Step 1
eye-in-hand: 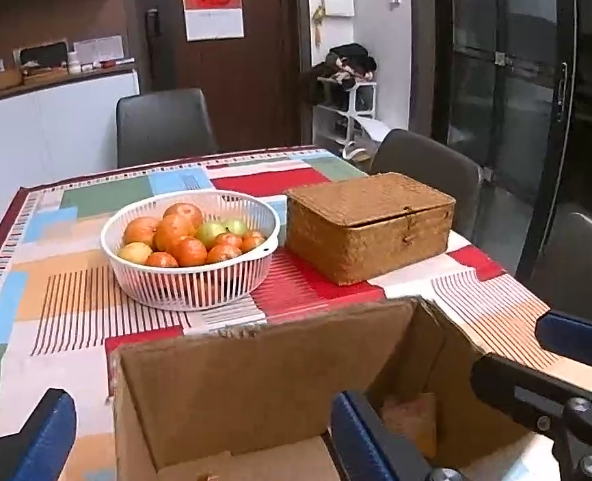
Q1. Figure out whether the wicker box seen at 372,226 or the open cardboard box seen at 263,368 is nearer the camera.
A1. the open cardboard box

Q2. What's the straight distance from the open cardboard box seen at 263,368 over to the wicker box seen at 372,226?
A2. roughly 33.0 centimeters

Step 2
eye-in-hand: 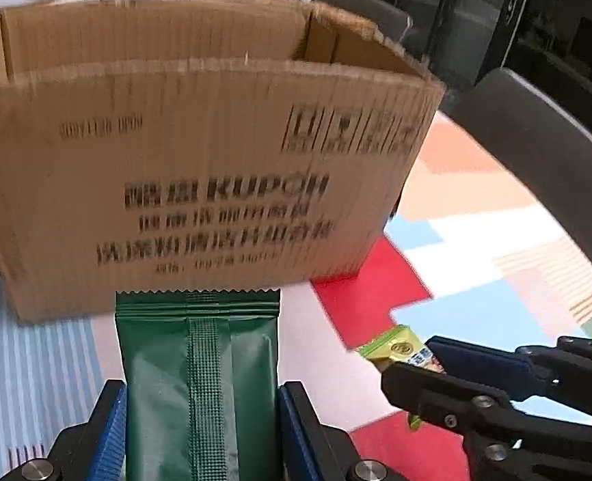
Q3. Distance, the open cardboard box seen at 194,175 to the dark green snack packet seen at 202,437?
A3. roughly 11.5 centimeters

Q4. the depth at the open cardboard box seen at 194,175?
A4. roughly 18.0 centimeters

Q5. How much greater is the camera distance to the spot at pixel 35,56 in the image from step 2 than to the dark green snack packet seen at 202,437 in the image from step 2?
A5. roughly 11.9 centimeters

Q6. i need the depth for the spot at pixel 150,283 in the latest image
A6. roughly 21.9 centimeters

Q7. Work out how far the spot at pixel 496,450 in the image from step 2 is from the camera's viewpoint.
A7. roughly 10.0 centimeters

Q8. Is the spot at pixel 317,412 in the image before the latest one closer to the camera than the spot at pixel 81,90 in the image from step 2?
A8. no

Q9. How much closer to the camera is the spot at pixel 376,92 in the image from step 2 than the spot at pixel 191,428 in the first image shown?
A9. 10.5 centimeters

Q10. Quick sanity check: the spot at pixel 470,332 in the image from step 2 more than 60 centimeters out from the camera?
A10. no

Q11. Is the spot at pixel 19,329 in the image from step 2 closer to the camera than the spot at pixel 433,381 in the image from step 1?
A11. yes

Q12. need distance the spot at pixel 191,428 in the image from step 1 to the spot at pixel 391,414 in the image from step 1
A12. roughly 15.9 centimeters

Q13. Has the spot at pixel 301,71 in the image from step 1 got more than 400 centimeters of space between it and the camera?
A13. no

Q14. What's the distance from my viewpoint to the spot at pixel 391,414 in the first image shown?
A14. roughly 30.8 centimeters

